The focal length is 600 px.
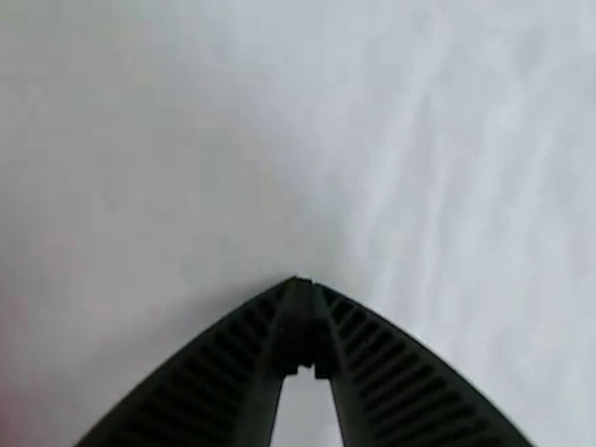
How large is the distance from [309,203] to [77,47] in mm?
64

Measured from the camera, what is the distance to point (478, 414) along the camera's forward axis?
0.295 feet

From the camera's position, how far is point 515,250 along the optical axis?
154 mm

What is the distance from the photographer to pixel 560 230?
15.5 centimetres

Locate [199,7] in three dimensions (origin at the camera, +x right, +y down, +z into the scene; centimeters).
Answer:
(-2.2, -4.9, 13.8)

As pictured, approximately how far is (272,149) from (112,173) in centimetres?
3.8

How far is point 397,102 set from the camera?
0.483 ft

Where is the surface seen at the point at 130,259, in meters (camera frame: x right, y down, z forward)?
(-0.040, 0.009, 0.149)

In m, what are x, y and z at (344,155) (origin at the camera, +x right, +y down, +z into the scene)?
(0.011, -0.016, 0.144)

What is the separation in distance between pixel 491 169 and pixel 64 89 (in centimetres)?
10.5

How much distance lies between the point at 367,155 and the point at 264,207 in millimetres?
28

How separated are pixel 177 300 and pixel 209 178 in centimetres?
3.1

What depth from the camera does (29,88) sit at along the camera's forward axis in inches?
5.62

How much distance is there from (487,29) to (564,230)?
0.056 m

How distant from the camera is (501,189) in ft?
0.500

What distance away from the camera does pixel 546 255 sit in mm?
155

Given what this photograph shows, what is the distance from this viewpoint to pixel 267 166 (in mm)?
144

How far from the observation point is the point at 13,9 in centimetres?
14.0
